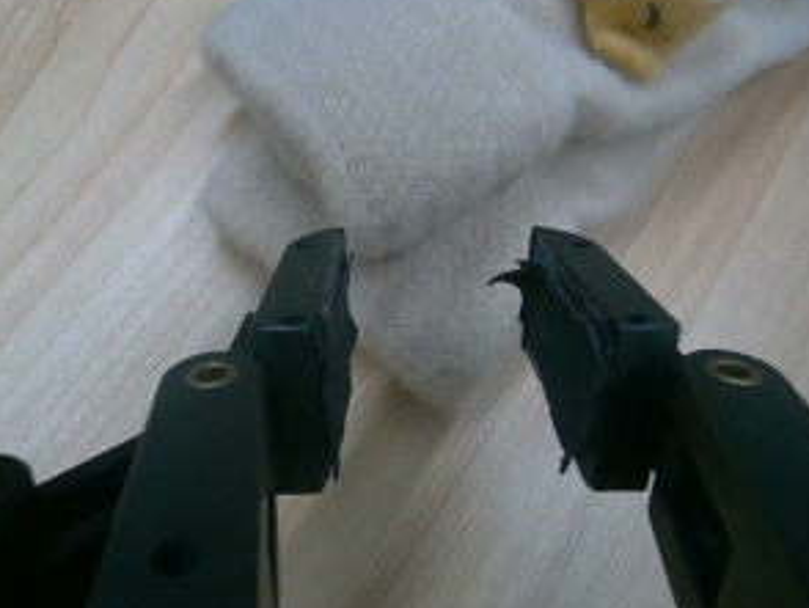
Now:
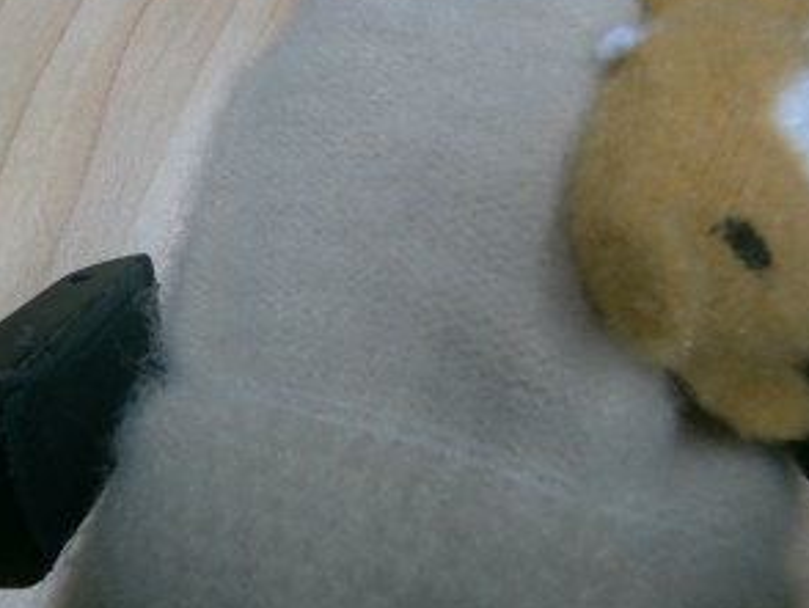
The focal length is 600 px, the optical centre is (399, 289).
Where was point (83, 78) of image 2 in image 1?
out of view
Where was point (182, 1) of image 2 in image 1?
out of view
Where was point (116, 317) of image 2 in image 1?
on the gripper
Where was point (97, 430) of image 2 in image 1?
on the gripper
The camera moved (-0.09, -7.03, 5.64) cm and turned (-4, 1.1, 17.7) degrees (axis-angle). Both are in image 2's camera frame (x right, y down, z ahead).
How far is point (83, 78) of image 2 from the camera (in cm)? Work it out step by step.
In image 1: out of view, so can't triangulate
Depth ≈ 11.4 cm
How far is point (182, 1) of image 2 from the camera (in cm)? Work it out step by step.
In image 1: out of view, so can't triangulate
Depth ≈ 12.0 cm
